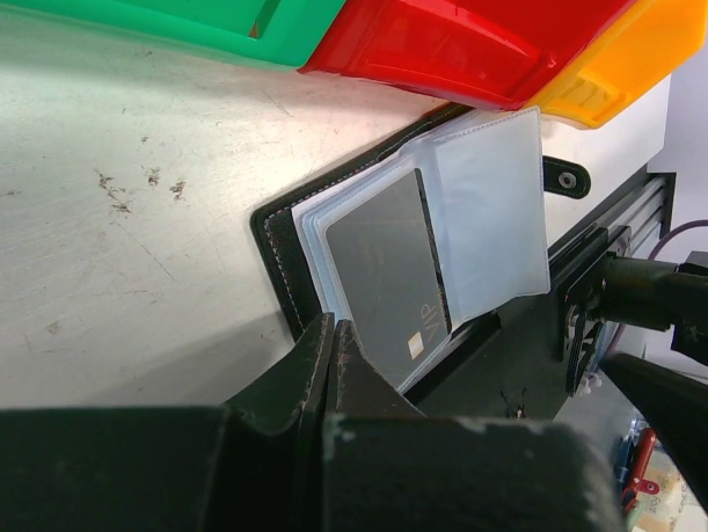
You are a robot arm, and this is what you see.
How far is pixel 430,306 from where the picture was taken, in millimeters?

206mm

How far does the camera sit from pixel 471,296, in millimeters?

223mm

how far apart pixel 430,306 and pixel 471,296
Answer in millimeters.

29mm

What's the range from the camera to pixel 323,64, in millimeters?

113mm

